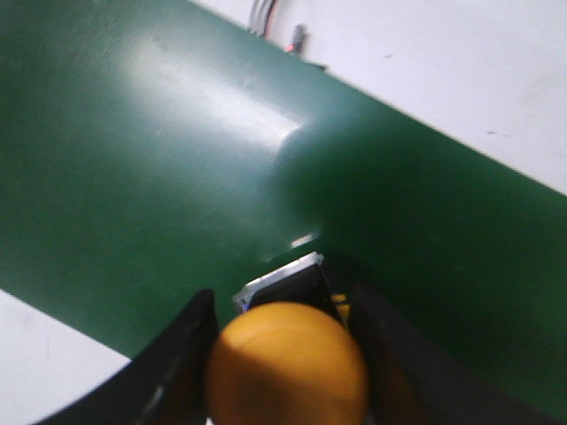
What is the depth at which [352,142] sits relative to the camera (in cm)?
18.0

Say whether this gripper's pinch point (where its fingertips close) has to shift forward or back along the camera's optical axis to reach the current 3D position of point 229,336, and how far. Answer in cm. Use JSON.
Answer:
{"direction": "back", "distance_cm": 2.2}

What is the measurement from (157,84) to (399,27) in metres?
0.132

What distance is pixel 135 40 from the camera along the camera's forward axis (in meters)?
0.186

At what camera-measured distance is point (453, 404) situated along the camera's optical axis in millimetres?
64

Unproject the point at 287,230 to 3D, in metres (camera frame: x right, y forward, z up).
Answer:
(0.000, 0.187, -0.012)

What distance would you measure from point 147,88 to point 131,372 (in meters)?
0.140

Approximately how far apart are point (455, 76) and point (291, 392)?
19.9 centimetres

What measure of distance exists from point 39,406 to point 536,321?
0.929 feet

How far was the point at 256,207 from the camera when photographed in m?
0.187

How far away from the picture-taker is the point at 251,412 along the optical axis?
0.089m

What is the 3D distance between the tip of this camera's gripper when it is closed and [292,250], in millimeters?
71

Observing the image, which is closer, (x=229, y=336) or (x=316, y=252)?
(x=229, y=336)

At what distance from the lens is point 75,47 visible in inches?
7.43

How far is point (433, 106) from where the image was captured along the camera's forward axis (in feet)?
0.764

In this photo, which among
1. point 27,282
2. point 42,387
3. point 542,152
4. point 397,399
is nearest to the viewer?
point 397,399

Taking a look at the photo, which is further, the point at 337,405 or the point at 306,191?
the point at 306,191

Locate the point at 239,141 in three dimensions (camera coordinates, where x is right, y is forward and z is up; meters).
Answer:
(-0.020, 0.185, 0.027)

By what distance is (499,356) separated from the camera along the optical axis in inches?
7.17

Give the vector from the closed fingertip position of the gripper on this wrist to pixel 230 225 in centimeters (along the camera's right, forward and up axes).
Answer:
(-2.5, 7.2, 2.2)

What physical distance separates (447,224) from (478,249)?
0.053 ft

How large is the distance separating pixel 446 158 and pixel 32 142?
17.9 cm

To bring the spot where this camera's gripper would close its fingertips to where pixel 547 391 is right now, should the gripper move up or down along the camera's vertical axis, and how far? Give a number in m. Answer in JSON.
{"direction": "down", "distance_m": 0.047}

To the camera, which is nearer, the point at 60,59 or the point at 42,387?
the point at 60,59

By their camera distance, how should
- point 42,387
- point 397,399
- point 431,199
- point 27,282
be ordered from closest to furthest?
point 397,399 → point 431,199 → point 27,282 → point 42,387

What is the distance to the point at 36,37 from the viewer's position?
7.49 inches

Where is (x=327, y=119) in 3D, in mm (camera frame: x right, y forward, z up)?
(17, 181, 35)
